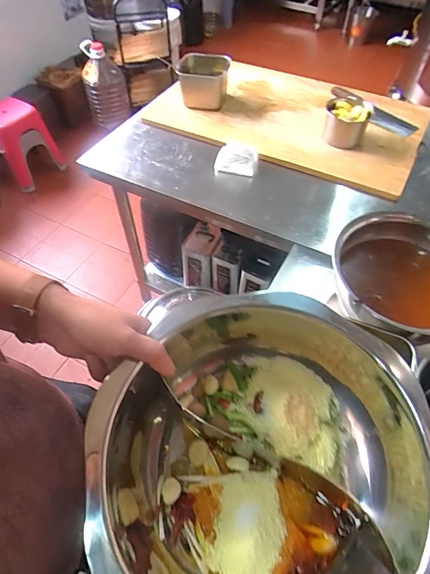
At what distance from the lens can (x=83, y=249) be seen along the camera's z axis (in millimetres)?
2151

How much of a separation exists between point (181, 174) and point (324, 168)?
0.417 meters

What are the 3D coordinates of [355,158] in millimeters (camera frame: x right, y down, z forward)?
(422, -385, 1173)

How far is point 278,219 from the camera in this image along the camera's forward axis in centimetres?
103.5

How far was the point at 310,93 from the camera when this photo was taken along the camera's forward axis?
137.8 cm

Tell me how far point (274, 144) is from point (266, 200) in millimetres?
195

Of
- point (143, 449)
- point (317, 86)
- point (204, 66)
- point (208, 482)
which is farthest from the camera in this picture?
point (317, 86)

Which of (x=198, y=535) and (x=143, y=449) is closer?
(x=198, y=535)

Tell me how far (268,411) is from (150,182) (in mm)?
826

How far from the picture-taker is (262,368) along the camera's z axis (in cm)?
51.5

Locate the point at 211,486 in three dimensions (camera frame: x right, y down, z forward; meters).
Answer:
(-0.004, 0.230, 0.451)

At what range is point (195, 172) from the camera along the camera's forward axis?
117.6cm

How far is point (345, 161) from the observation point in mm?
1161

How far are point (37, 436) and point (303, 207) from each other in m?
0.864

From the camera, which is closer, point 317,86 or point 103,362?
point 103,362

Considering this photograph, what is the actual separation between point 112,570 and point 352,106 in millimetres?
1249

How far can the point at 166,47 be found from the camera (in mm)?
2470

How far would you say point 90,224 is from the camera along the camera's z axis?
2179 millimetres

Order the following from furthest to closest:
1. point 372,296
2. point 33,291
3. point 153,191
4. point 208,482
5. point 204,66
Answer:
point 204,66 > point 153,191 > point 372,296 > point 208,482 > point 33,291

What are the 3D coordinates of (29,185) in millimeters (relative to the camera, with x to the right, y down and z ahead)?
(-1084, -595, 2291)

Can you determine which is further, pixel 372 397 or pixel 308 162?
pixel 308 162

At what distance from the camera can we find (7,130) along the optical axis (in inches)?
85.03

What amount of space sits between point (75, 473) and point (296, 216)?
805mm
